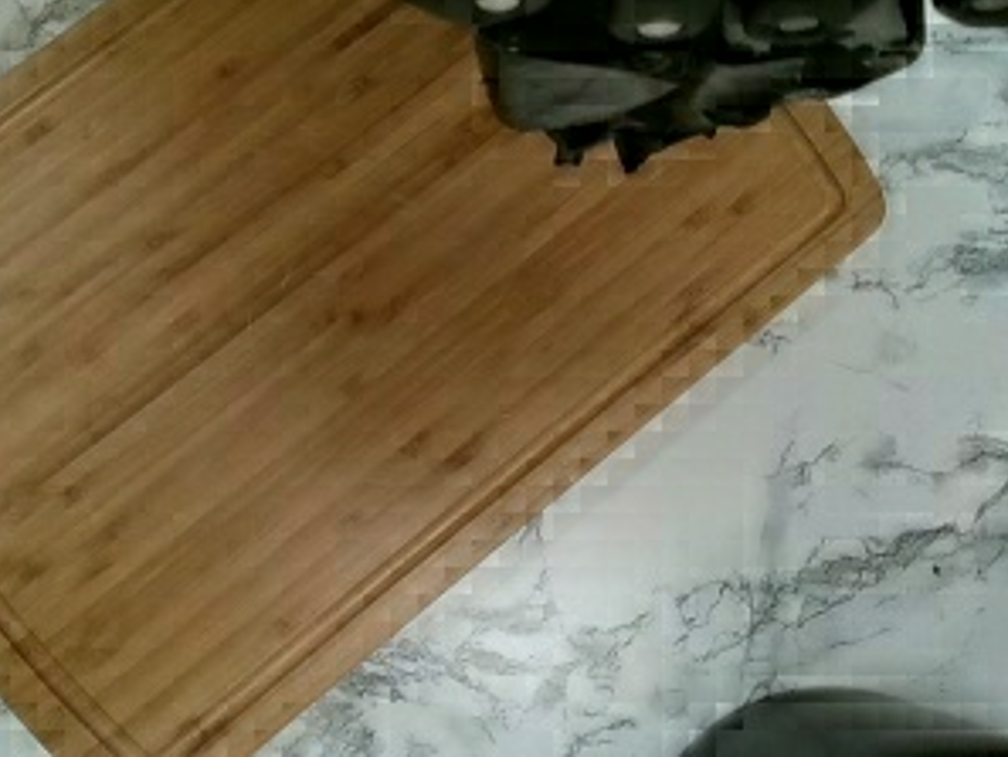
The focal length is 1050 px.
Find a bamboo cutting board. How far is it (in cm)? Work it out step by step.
Pixel: (330, 364)
Edges: (89, 16), (517, 526)
Apparent span = sqrt((517 - 89)^2 + (526 - 16)^2) = 666 px
True span ≈ 29.3 cm
Distance from the camera = focal length * true span / apparent span = 1050 * 29.3 / 666 = 46.2 cm
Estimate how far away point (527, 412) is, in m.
0.429
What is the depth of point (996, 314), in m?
0.448
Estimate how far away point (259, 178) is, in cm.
45.2
